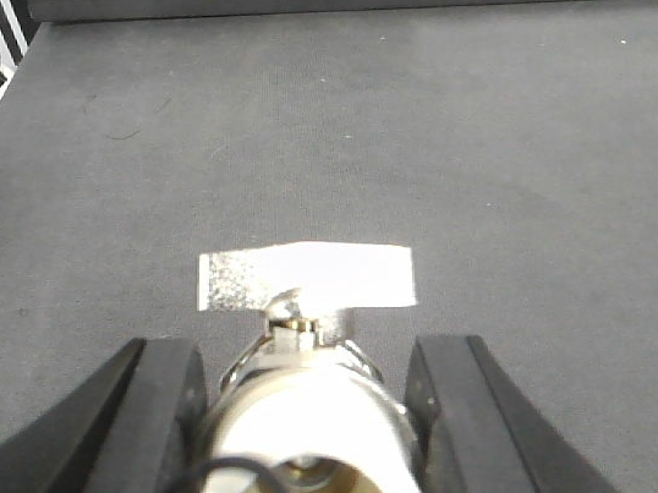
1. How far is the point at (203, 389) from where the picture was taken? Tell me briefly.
110 mm.
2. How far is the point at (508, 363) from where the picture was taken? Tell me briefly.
491 mm.
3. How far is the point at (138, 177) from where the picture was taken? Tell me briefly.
628 mm.
